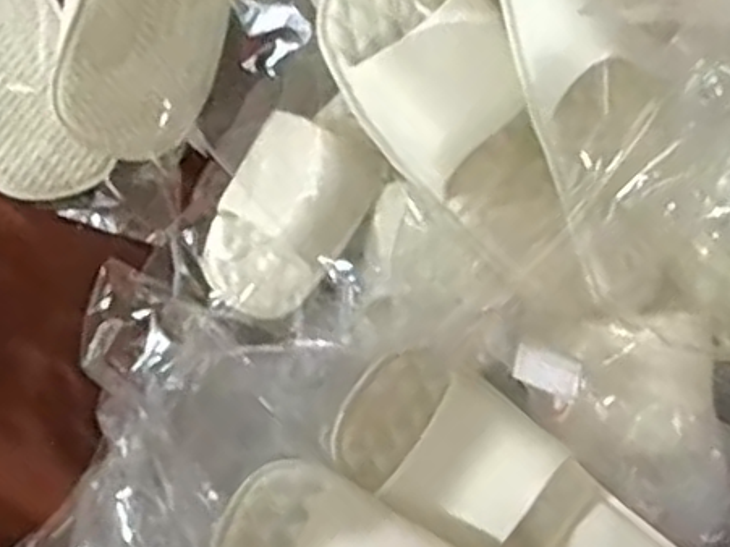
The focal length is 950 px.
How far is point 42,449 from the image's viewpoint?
609 mm

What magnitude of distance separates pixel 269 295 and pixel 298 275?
0.022 m

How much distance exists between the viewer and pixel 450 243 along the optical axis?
535 millimetres

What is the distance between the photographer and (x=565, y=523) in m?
0.527

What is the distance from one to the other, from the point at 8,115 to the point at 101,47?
0.072 meters

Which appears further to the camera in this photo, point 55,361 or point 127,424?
point 55,361

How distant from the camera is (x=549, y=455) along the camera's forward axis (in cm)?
49.5

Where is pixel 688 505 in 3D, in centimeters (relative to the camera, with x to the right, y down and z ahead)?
(18.6, 13.4, 53.5)

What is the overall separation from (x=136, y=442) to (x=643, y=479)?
0.285 metres

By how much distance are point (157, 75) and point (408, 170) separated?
0.194m

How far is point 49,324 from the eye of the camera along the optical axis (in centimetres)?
61.9

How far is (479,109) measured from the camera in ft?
1.698

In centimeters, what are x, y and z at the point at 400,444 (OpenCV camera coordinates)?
(2.0, 9.6, 53.0)

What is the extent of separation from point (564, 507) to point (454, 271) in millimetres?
147

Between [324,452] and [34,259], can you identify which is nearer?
[324,452]

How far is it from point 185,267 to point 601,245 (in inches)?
10.76

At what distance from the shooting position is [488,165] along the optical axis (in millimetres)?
560

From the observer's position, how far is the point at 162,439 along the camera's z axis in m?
0.543

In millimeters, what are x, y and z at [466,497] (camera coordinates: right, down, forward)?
(54, 120, 499)

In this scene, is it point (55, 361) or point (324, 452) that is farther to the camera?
point (55, 361)

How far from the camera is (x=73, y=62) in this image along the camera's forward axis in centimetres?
60.2
